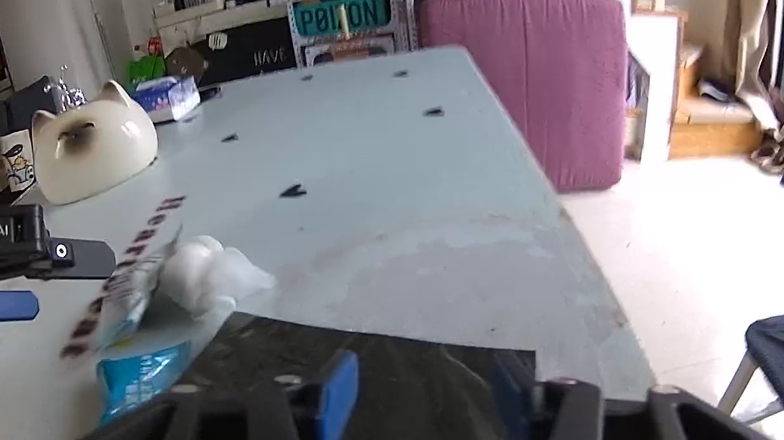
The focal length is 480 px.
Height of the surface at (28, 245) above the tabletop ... 114 millimetres
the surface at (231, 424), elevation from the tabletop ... 100 millimetres
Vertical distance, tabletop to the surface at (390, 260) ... 0 millimetres
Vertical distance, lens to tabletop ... 176 millimetres
